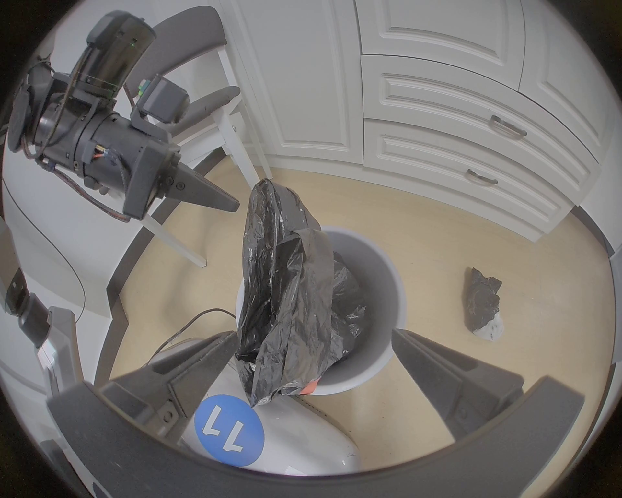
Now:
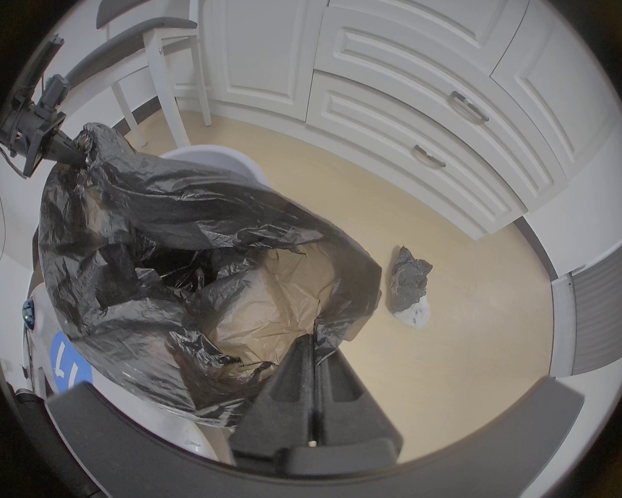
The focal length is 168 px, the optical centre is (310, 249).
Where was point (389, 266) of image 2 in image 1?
[464, 288]
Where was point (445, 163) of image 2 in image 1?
[497, 180]
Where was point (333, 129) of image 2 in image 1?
[389, 167]
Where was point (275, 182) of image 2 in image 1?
[350, 227]
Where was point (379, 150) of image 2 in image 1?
[435, 179]
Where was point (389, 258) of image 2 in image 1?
[462, 281]
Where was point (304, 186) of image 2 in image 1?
[377, 226]
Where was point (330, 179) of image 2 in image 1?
[397, 215]
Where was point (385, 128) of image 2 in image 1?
[438, 160]
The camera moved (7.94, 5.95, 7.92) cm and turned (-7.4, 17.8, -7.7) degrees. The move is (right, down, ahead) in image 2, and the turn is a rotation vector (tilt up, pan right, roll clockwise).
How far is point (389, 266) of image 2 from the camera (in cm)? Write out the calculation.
In image 1: (464, 288)
Lens distortion: too large to triangulate
Depth by eye: about 41.9 cm
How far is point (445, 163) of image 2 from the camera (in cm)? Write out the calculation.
In image 1: (497, 180)
Lens distortion: too large to triangulate
Depth by eye: about 37.6 cm
